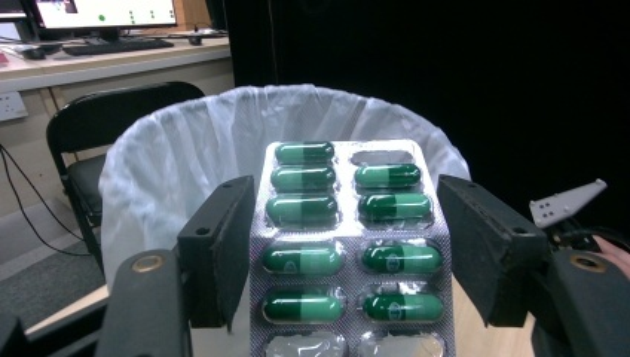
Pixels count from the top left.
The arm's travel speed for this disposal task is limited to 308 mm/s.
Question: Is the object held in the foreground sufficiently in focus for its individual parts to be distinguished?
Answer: Yes, the object in the foreground is sufficiently sharp for its individual parts to be distinguished.

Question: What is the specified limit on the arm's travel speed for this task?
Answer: The arm's travel speed is limited to 308 mm/s.

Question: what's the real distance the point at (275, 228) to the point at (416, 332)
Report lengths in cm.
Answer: about 4.5 centimeters

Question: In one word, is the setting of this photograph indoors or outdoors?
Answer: Indoors

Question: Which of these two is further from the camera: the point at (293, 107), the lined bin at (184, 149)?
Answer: the point at (293, 107)

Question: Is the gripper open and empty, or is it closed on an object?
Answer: The gripper is closed on a blister pack of green capsules.

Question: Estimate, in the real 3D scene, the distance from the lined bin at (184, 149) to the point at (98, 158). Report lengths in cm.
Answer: about 118.4 centimeters

